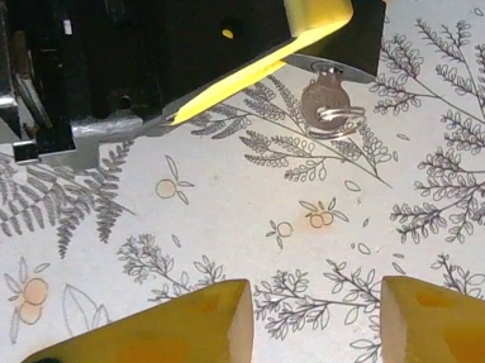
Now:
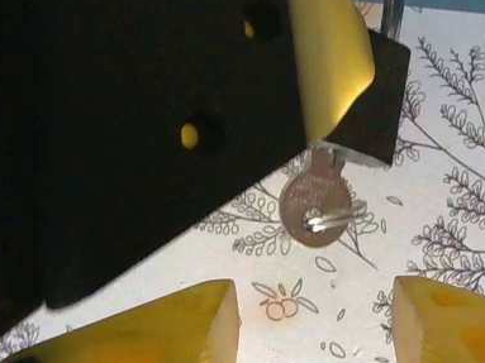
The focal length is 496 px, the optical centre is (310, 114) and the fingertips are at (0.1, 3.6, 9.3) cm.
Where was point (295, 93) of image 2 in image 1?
[284, 15]
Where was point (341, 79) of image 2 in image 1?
[319, 9]
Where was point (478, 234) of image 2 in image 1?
[470, 159]
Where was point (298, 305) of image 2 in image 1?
[333, 216]
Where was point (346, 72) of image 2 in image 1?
[324, 6]
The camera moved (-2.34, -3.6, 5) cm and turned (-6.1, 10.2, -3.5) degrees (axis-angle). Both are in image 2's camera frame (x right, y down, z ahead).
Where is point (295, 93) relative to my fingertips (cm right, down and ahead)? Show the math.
In image 1: (284, 15)
Lens distortion: small
With the camera's turn undone = (284, 15) rotated by (6.1, -10.2, 3.5) degrees = (200, -49)
Disparity in y = -49 − 93 = -142 px
Pixels from centre = -49 − 114 = -163 px
Depth = (focal length × move down − pixels from centre × move ahead) ÷ disparity = (496 × (-3.6) − (-163) × 5) ÷ (-142) = (-1785.6 − (-815)) ÷ (-142) = -970.6 ÷ (-142) = 6.8 cm
Right of the camera = (x − centre x) × depth ÷ focal length = (295 − 310) × 6.8 ÷ 496 = -0.2 cm
Down from the camera = (y − centre y) × depth ÷ focal length = (93 − 114) × 6.8 ÷ 496 = -0.3 cm
Offset = (right, down, depth) − fingertips = (-0.2, -0.3, 6.8) − (0.1, 3.6, 9.3) = (-0.3, -3.9, -2.5) cm
Between the fingers? no
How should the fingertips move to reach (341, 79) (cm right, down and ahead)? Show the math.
In image 1: (319, 9)
Lens distortion: small
With the camera's turn undone = (319, 9) rotated by (6.1, -10.2, 3.5) degrees = (237, -51)
Disparity in y = -51 − 79 = -130 px
Pixels from centre = -51 − 114 = -165 px
Depth = (focal length × move down − pixels from centre × move ahead) ÷ disparity = (496 × (-3.6) − (-165) × 5) ÷ (-130) = (-1785.6 − (-825)) ÷ (-130) = -960.6 ÷ (-130) = 7.4 cm
Right of the camera = (x − centre x) × depth ÷ focal length = (341 − 310) × 7.4 ÷ 496 = 0.5 cm
Down from the camera = (y − centre y) × depth ÷ focal length = (79 − 114) × 7.4 ÷ 496 = -0.5 cm
Offset = (right, down, depth) − fingertips = (0.5, -0.5, 7.4) − (0.1, 3.6, 9.3) = (0.4, -4.1, -1.9) cm
Between the fingers? no
